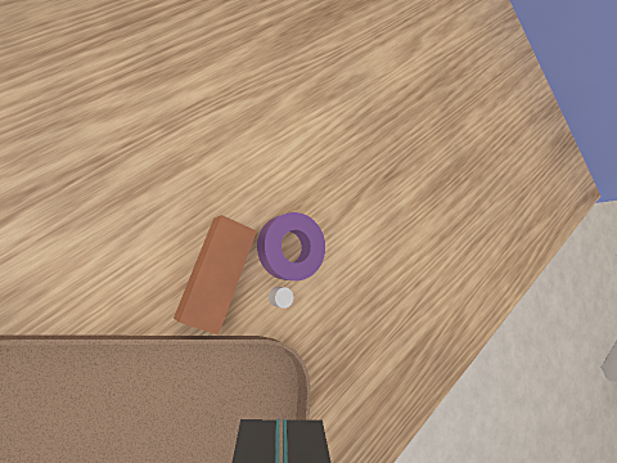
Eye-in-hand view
Prompt: What distance separates the spot at column 172, row 259 from the camera? Round it.
Response: 13 inches

Prompt: Compute the depth of the block at column 215, row 275 in camera coordinates. Round it.
Response: 12 inches

Prompt: Work out how far the cap at column 280, row 297 is from the block at column 215, row 275. Round it.
Response: 3 inches

Prompt: What depth would a depth sensor at the camera report for the cap at column 280, row 297? Round it.
Response: 14 inches

Prompt: Please determine whether the spot at column 503, row 31 is closer to the camera than the spot at column 95, row 180. Reply YES or NO.
Response: NO

